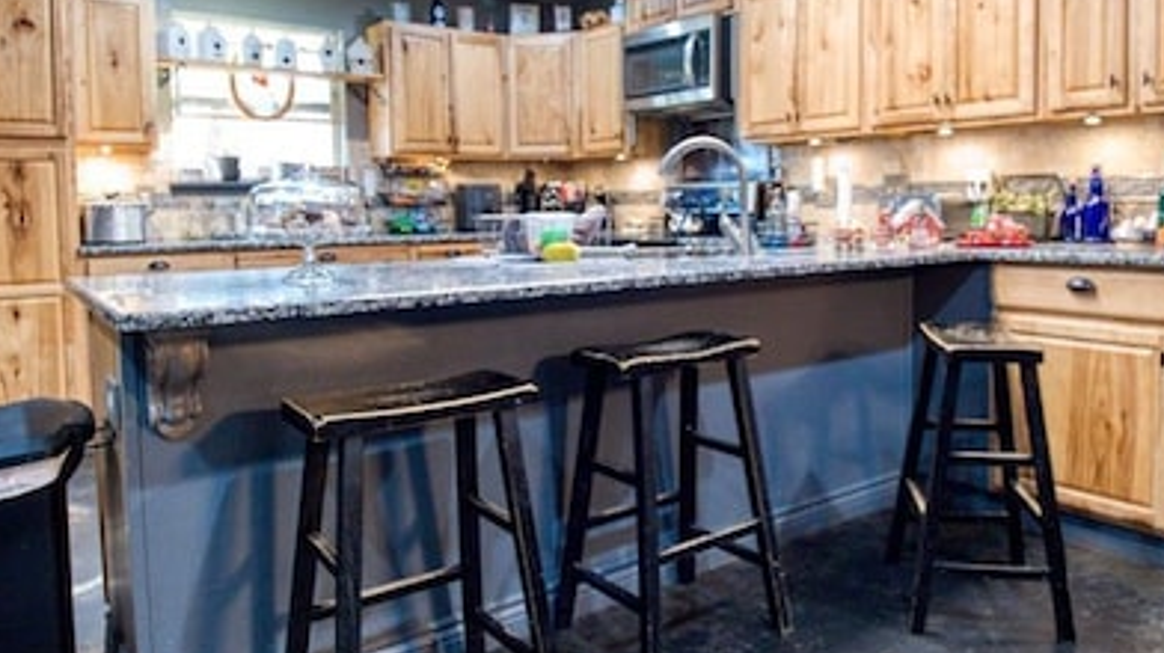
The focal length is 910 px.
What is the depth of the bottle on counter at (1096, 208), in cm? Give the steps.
Edges: (1096, 165), (1096, 243)
Actual size ≈ 29.0 cm
Size in pixels = 243 − 165 = 78 px
Distance from the camera = focal length × actual size ÷ size in pixels = 910 × 29.0 ÷ 78 = 338.3 cm
